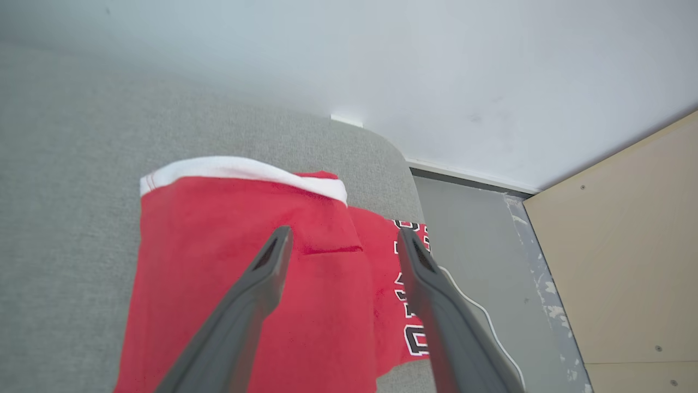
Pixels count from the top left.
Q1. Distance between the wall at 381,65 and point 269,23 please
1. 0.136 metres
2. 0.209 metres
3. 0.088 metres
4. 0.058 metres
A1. 2

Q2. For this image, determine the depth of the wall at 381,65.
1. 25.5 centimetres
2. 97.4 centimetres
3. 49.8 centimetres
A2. 3

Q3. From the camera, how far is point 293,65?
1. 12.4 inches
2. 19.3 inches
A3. 2

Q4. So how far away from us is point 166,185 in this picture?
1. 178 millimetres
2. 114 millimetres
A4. 1

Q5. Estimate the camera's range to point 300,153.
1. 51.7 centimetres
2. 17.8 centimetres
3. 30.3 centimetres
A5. 3

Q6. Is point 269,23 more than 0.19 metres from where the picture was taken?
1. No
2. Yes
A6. 2

